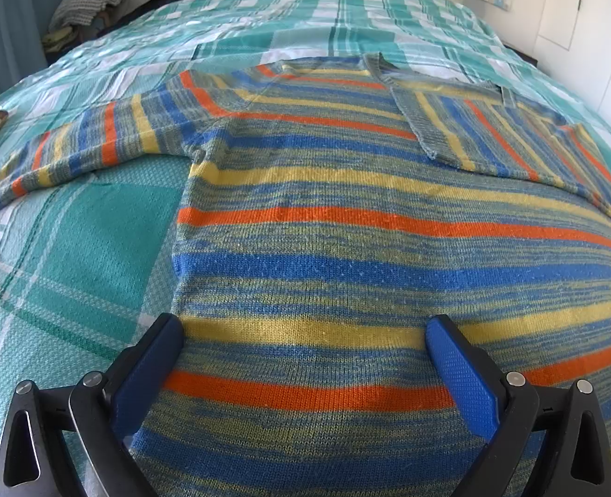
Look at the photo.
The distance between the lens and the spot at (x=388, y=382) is 3.3 inches.
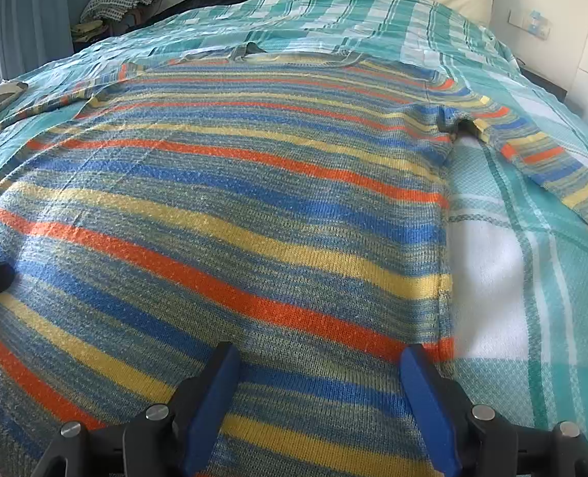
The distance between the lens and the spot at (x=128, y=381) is 3.4 inches.
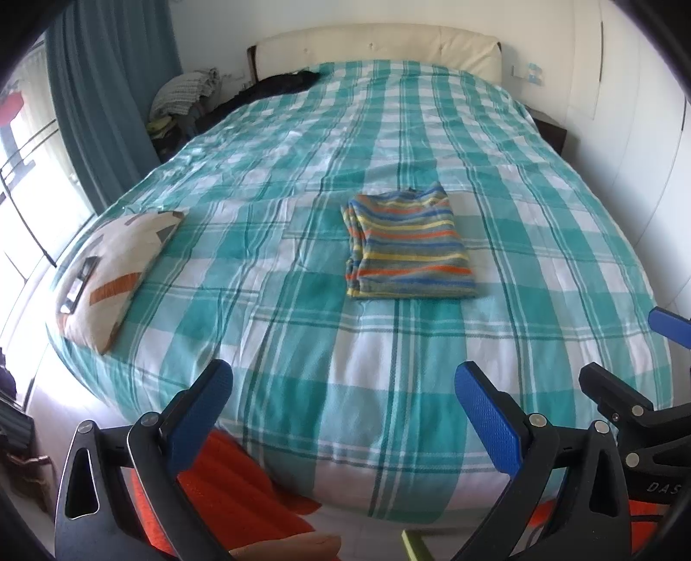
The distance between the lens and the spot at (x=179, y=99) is 52.7 inches.
